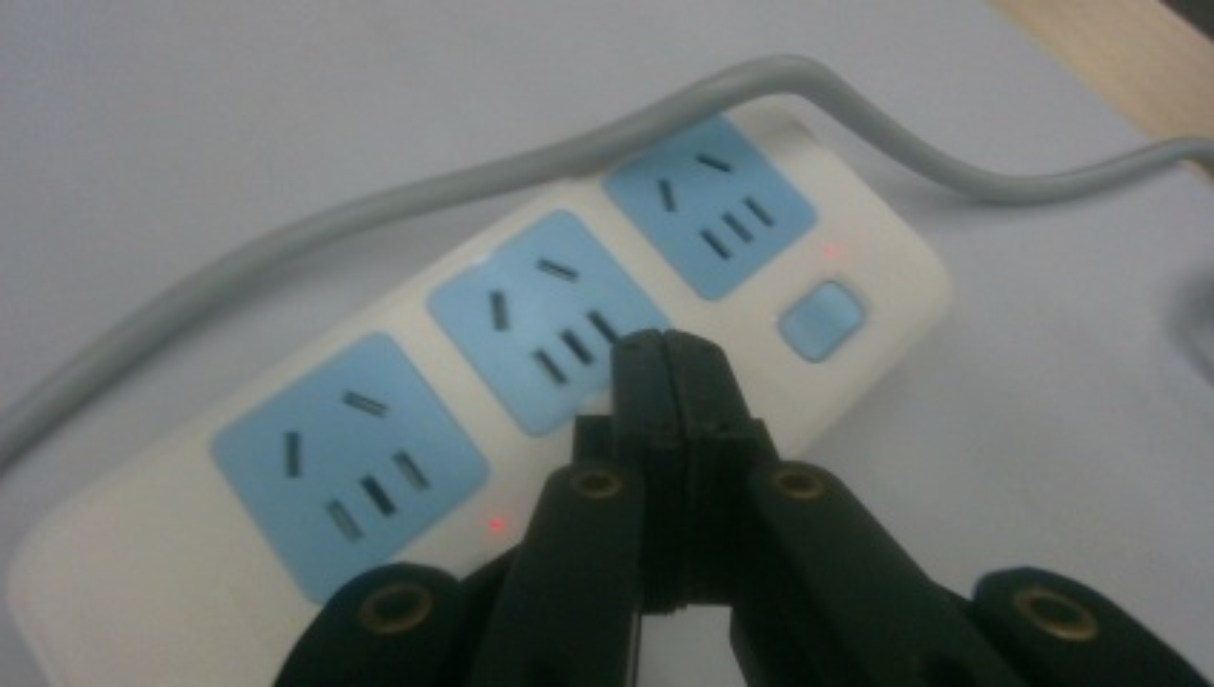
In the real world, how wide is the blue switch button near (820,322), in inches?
0.5 in
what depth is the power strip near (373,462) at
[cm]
10.3 cm
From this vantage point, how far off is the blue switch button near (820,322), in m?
0.122 m
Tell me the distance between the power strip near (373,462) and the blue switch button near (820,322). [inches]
3.4 in
